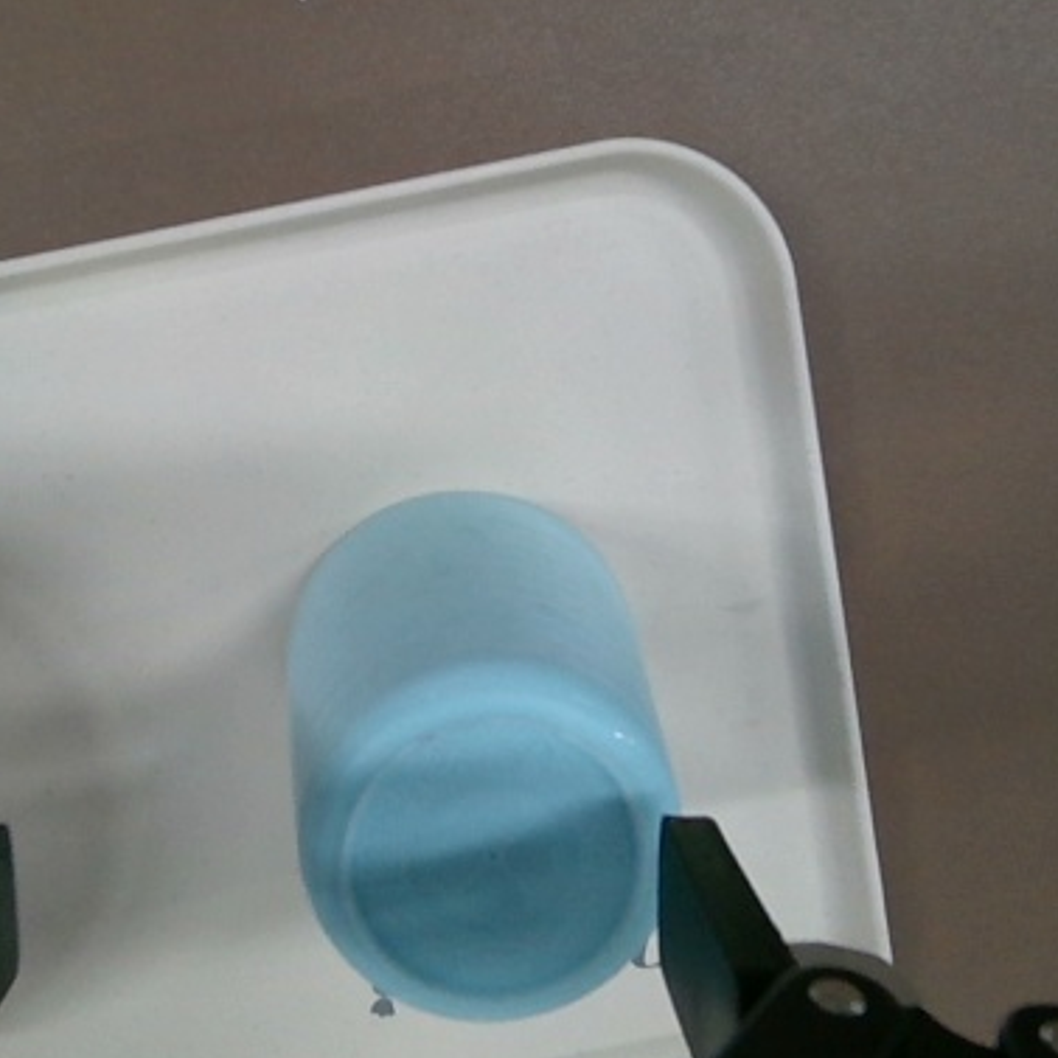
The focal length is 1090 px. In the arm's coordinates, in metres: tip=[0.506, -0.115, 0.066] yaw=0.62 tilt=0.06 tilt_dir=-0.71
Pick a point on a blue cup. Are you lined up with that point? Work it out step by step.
Blue cup: at (475, 798)
Going straight down, the gripper lands at: (341, 841)
Offset right in the image ≈ 0.020 m
Offset up in the image ≈ 0.012 m
Image right, in the arm's axes = (cos(yaw), sin(yaw)) = (cos(0.62), sin(0.62)) = (0.814, 0.581)
Image up, in the arm's axes = (-sin(yaw), cos(yaw)) = (-0.581, 0.814)
Move = offset right × image right + offset up × image up = 0.020 × (0.814, 0.581) + 0.012 × (-0.581, 0.814) = (0.009, 0.021) m
Goal = tip + move = (0.506, -0.115) + (0.009, 0.021) = (0.515, -0.094) m
Distance to move = √(0.009² + 0.021²) = 0.023 m
Lined up (within 0.02 m)? 0.023 ≥ 0.02, so no
